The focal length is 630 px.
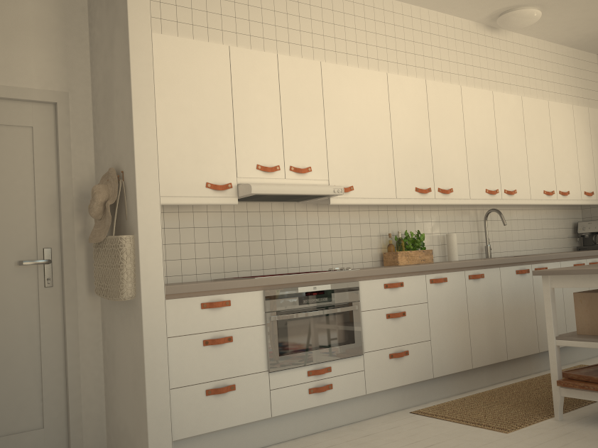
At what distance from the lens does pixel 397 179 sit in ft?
14.7

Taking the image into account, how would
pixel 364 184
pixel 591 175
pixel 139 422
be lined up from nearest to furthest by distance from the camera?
1. pixel 139 422
2. pixel 364 184
3. pixel 591 175

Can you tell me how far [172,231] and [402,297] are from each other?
1.53 meters

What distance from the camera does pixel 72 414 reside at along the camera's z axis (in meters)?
3.41

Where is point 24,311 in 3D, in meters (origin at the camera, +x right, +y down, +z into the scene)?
(-1.44, 0.46, 3.36)

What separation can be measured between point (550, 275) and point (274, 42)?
86.1 inches

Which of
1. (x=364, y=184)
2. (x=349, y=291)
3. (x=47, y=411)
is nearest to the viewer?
(x=47, y=411)

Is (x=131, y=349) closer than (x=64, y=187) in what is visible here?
Yes

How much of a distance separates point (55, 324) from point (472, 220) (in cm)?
349

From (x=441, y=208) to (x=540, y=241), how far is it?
139 cm

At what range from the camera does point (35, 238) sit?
3422 mm

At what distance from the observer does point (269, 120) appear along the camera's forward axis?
390 cm

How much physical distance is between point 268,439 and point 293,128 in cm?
187

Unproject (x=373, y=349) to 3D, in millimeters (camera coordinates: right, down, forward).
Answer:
(469, 785, 3926)

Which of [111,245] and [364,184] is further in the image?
[364,184]

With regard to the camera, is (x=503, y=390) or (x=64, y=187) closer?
(x=64, y=187)

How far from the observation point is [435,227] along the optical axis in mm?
5148

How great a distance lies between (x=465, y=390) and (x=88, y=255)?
272 cm

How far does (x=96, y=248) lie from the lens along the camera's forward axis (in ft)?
11.0

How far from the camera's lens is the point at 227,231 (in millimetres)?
4044

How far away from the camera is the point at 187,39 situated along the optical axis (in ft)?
11.9

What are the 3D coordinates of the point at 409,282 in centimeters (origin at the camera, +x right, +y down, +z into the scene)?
(73, 39, 415)

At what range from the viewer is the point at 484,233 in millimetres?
5496
